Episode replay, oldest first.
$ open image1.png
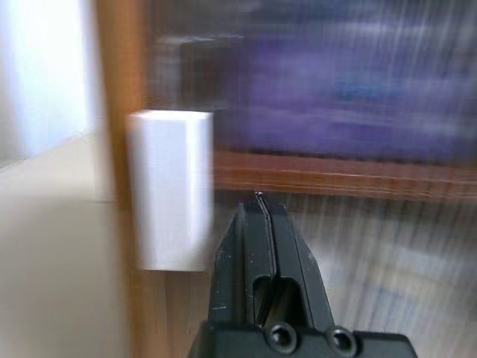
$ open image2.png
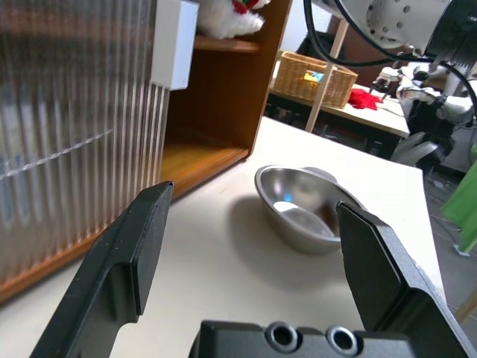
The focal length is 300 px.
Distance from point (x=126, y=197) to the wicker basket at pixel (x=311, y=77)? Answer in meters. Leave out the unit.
0.886
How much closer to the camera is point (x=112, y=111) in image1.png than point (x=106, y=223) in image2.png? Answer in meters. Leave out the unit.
0.165
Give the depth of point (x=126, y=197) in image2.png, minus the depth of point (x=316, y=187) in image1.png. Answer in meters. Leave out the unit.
0.155
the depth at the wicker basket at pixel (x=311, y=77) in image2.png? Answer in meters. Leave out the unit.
0.983
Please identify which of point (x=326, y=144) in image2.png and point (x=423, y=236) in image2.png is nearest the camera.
point (x=423, y=236) in image2.png
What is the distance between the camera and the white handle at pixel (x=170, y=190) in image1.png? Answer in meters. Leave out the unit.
0.080
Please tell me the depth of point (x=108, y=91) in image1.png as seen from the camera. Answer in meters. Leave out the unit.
0.075
